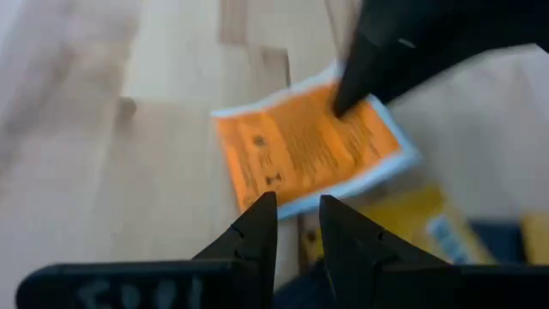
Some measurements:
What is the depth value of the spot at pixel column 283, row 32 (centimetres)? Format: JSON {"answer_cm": 18.0}
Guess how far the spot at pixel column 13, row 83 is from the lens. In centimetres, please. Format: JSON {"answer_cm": 13.0}
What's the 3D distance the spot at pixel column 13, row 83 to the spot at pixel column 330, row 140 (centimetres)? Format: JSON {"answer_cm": 15.1}
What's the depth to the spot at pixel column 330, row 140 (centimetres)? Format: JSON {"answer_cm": 12.5}
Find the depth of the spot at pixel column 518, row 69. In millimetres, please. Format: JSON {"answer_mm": 209}
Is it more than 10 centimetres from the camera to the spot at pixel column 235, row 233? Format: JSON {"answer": false}
